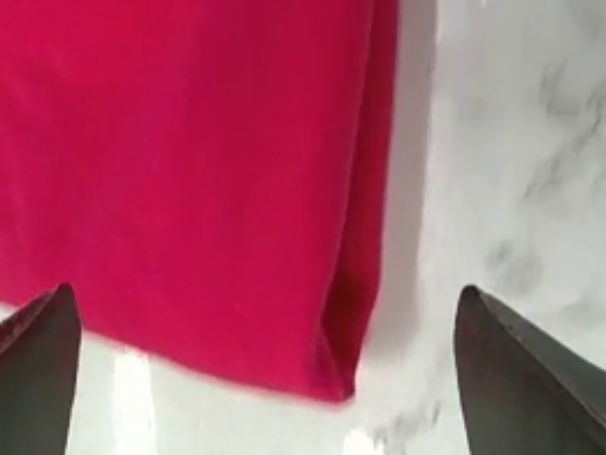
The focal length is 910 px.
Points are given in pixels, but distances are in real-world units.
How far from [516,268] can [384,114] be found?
4.5 cm

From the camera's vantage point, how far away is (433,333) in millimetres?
221

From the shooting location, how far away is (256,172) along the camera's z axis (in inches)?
8.18

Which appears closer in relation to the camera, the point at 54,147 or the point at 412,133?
the point at 412,133

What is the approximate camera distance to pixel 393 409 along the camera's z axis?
0.23 m

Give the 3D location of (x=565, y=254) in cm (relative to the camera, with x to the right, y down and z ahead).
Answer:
(5.7, 0.6, 19.8)

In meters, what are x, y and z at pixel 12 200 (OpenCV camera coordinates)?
(-0.081, -0.008, 0.251)

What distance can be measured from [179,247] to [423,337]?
0.06 metres

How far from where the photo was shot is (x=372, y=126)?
20.3 cm

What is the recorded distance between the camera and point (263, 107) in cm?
20.1

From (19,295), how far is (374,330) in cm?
10.3

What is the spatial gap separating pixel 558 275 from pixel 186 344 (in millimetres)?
96

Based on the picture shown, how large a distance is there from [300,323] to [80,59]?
0.279ft

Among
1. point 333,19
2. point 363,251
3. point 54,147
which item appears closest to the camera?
point 333,19

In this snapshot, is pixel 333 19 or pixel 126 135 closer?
pixel 333 19

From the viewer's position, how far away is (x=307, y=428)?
0.824ft

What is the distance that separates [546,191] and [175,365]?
123mm

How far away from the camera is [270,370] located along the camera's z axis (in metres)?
0.23

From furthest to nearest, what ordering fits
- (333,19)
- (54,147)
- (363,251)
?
(54,147) > (363,251) > (333,19)

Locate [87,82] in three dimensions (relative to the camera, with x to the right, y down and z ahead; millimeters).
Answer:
(-54, -36, 224)

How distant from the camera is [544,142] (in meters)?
0.19

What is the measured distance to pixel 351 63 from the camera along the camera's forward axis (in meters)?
0.19
